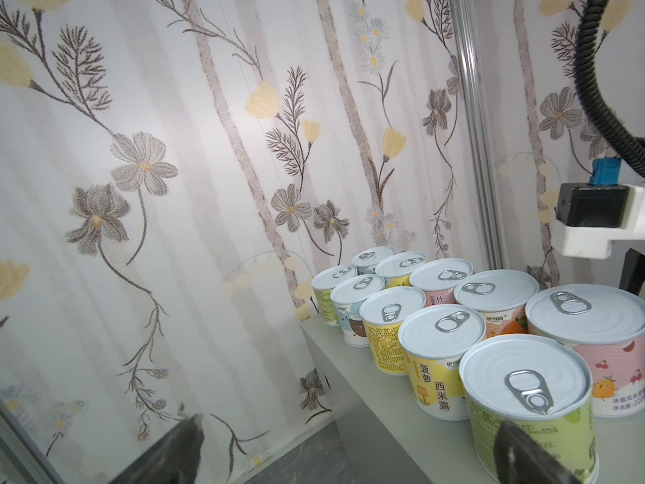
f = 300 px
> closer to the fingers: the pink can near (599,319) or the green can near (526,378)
The green can is the nearer one.
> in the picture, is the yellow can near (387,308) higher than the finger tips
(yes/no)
Yes.
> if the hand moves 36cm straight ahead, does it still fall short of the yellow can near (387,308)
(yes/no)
No
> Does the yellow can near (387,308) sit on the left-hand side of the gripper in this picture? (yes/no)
No
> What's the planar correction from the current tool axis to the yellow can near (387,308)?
Shift 5.0cm right and 10.2cm down.
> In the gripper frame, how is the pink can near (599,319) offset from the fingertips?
In the end effector's own frame, reaching the pink can near (599,319) takes a move of 18.7cm right, 4.3cm down and 11.1cm forward.
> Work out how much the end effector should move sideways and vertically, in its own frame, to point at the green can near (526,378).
It's 11.7cm right and 6.0cm down in the gripper's frame.
